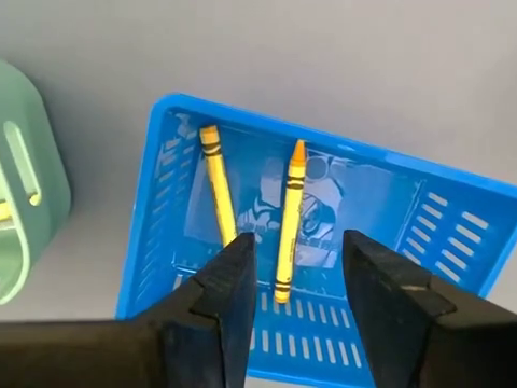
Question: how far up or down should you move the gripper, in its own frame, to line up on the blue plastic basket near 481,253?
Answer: Move the gripper 2.3 cm down.

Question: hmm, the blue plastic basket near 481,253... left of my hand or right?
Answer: Hmm, right.

